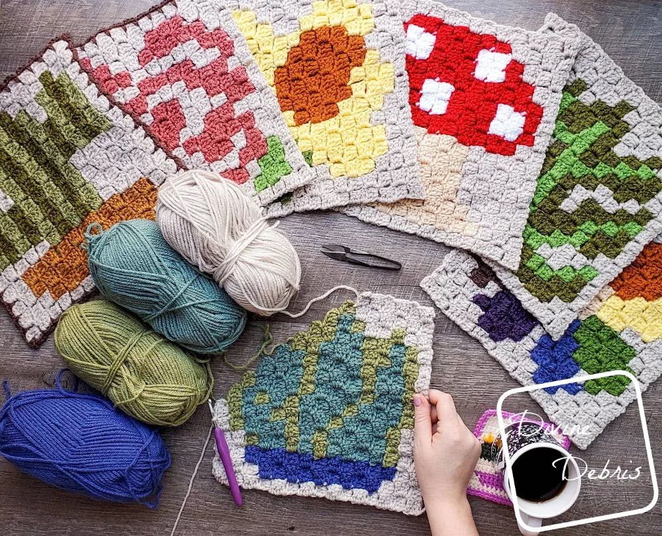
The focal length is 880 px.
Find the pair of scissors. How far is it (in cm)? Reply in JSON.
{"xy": [359, 257], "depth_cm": 107.9}
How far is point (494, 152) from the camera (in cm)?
106.9
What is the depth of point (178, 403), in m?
1.01
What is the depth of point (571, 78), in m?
1.07
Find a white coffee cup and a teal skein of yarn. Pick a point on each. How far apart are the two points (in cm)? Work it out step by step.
White coffee cup: pixel (558, 499), depth ≈ 99.6 cm
Teal skein of yarn: pixel (162, 287), depth ≈ 98.9 cm
Gap across the image ≈ 50.9 cm
Depth gap = 99.6 − 98.9 = 0.7 cm
Distance = √(gap across the image² + depth gap²) = √(50.9² + 0.7²) = 50.9 cm
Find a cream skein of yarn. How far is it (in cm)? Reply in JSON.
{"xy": [229, 240], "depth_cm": 99.7}
